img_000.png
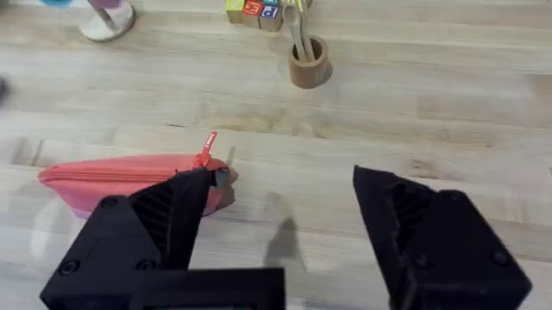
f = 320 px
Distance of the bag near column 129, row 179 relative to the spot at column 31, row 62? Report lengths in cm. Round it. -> approx 38 cm
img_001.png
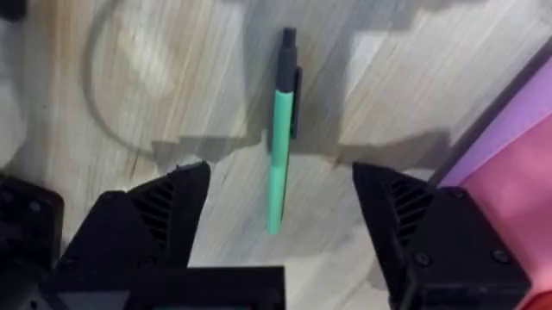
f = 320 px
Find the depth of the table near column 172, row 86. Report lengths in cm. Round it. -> 19 cm or so.
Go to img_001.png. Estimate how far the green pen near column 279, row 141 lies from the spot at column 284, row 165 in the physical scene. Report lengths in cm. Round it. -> Estimated: 2 cm.
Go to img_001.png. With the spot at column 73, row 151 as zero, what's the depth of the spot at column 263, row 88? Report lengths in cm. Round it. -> -3 cm.
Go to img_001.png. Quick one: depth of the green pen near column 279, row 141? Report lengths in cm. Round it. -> The camera is 19 cm from the green pen near column 279, row 141.
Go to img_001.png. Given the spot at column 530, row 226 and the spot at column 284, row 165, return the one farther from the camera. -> I'd go with the spot at column 284, row 165.
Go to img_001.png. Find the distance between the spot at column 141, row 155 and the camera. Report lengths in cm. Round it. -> 21 cm.
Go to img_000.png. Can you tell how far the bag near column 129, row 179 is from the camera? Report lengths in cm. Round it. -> Estimated at 37 cm.
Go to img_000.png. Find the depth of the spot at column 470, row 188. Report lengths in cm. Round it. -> I'd say 42 cm.
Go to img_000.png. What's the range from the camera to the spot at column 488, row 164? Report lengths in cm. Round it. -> 43 cm from the camera.
